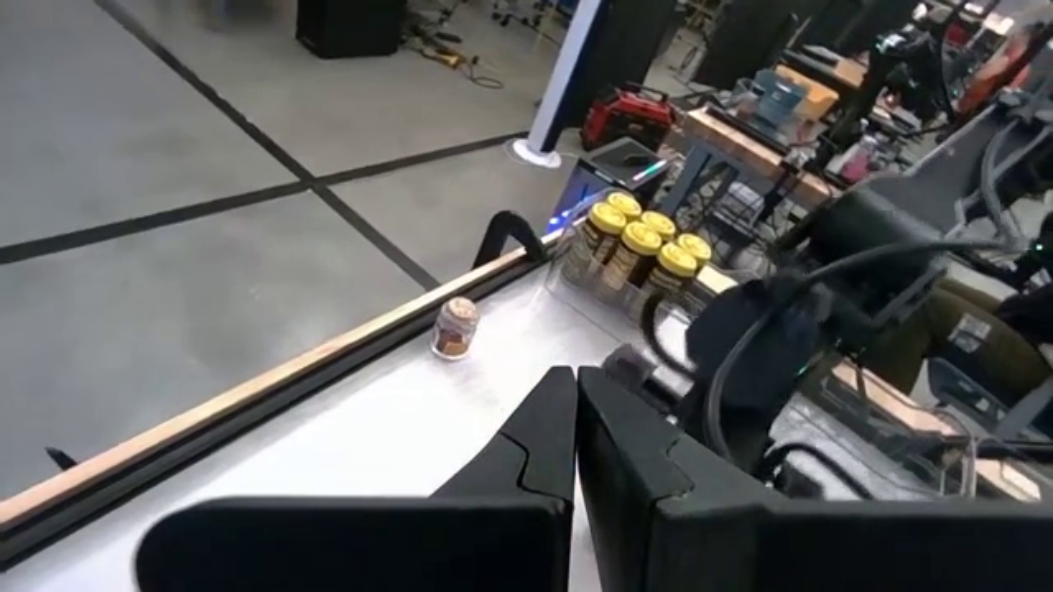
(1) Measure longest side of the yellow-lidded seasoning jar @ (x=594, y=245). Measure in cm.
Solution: 11.0 centimetres
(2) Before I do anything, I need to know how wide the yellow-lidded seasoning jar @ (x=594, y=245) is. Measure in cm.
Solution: 5.1 centimetres
